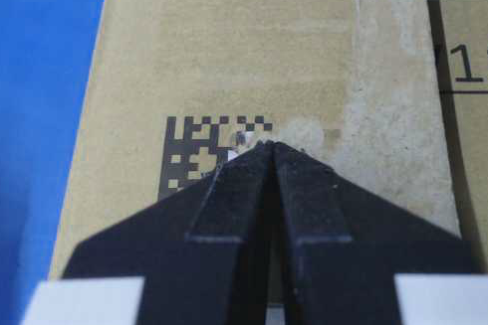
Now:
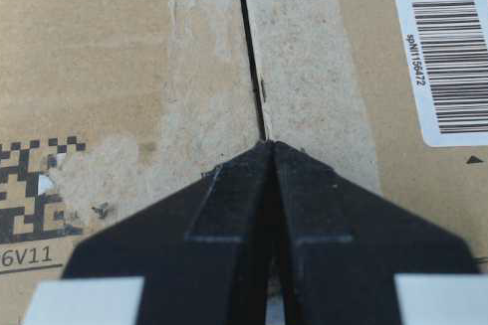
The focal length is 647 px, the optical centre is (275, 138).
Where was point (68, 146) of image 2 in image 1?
[256, 125]
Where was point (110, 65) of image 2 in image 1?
[296, 49]
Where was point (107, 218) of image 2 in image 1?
hidden
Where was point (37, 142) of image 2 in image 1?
[226, 118]
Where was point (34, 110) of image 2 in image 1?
[223, 87]
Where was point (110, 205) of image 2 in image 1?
hidden
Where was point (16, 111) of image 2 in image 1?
[206, 86]
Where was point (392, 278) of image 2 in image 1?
on the gripper
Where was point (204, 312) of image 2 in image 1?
on the gripper
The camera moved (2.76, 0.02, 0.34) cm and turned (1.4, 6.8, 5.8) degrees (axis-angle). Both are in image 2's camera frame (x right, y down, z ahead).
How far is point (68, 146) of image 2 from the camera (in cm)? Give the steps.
Match in image 1: (256, 125)
Lens distortion: small
Corrected for the turn = (256, 125) rotated by (-1.4, -6.8, -5.8) degrees = (178, 147)
Parallax in x = 178 − 68 = 110 px
Pixels from centre = 178 − 275 = -97 px
Depth = (focal length × move right − pixels from centre × move ahead) ÷ parallax = (647 × 2.76 − (-97) × 0.34) ÷ 110 = (1785.72 − (-32.98)) ÷ 110 = 1818.7 ÷ 110 = 16.5 cm
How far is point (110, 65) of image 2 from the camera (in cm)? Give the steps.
Match in image 1: (296, 49)
Lens distortion: small
Corrected for the turn = (296, 49) rotated by (-1.4, -6.8, -5.8) degrees = (211, 67)
Parallax in x = 211 − 110 = 101 px
Pixels from centre = 211 − 275 = -64 px
Depth = (focal length × move right − pixels from centre × move ahead) ÷ parallax = (647 × 2.76 − (-64) × 0.34) ÷ 101 = (1785.72 − (-21.76)) ÷ 101 = 1807.48 ÷ 101 = 17.9 cm
